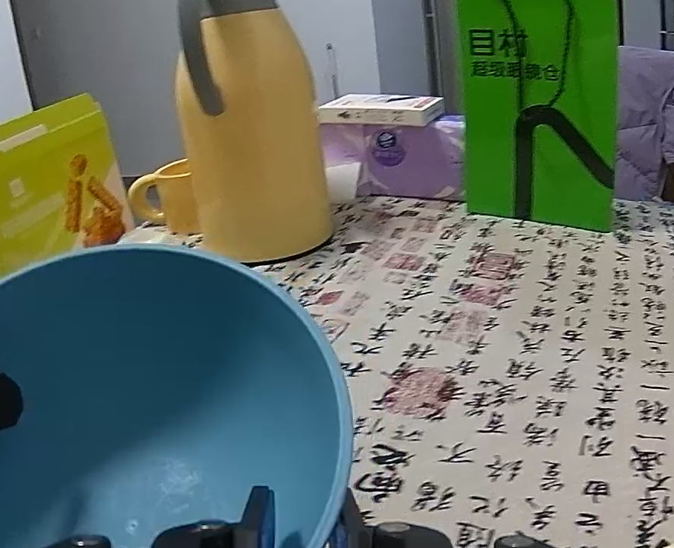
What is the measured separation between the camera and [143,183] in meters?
0.71

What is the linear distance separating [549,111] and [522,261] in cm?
17.9

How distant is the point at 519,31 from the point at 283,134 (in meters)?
0.28

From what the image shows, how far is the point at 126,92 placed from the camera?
3531mm

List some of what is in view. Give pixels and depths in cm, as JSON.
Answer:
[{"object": "table", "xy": [566, 335], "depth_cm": 41.8}]

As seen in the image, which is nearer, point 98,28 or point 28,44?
point 98,28

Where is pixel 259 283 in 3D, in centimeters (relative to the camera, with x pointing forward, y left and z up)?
(17.2, 2.3, -0.3)

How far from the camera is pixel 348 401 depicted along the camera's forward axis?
13.8 cm

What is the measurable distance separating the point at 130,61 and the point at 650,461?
12.483ft

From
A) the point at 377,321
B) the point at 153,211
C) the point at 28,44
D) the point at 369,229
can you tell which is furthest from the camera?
the point at 28,44

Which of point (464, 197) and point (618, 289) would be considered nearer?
point (618, 289)

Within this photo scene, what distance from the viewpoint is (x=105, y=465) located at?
0.19 metres

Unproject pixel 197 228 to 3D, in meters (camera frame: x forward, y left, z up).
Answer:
(0.688, 0.170, 0.058)

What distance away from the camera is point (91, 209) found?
1.908ft

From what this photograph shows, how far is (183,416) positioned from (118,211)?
489 millimetres

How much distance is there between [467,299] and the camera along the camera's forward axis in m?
0.48

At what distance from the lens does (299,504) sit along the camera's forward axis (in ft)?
0.50

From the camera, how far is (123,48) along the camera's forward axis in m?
3.39
